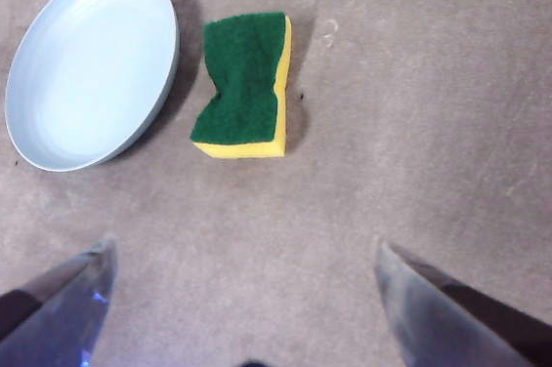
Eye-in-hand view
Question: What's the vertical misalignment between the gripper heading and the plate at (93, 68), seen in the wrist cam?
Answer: 4 mm up

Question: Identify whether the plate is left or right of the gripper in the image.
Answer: left

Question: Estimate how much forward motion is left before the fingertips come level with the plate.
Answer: 317 mm

